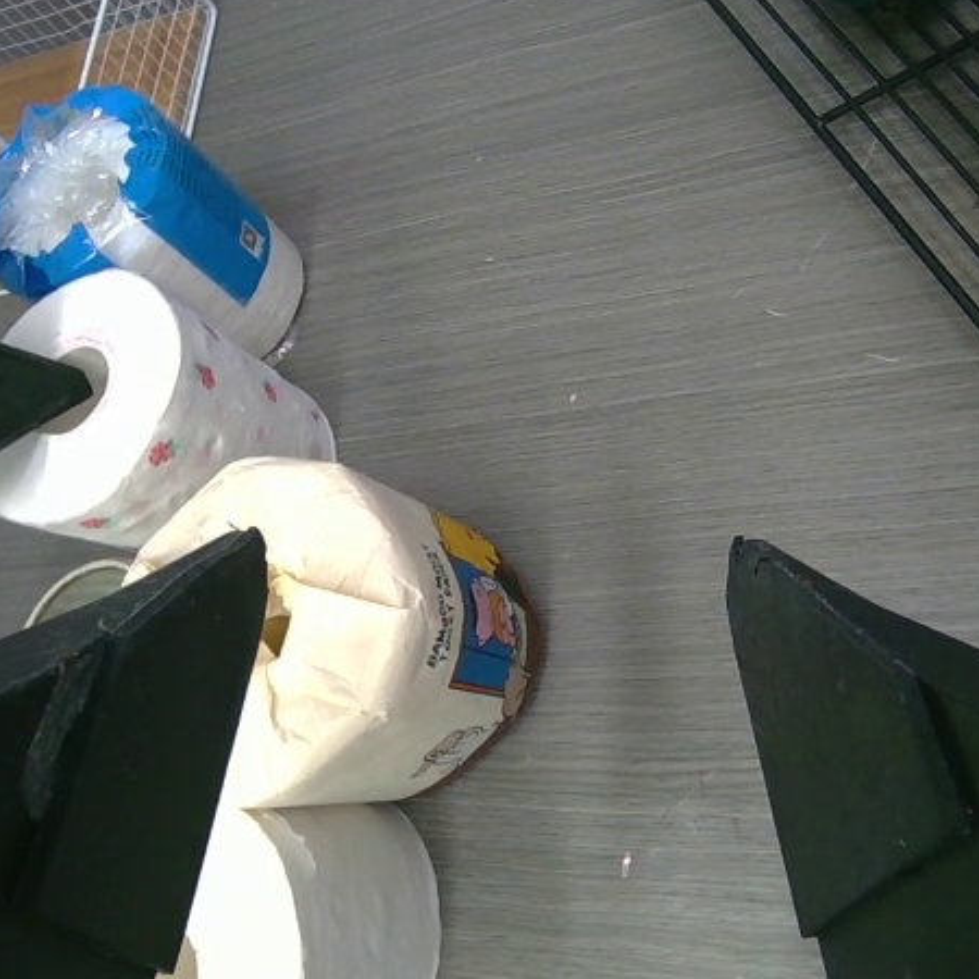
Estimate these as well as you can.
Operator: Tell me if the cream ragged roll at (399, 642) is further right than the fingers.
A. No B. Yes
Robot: A.
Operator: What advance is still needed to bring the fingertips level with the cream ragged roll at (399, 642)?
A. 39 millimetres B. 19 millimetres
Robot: A.
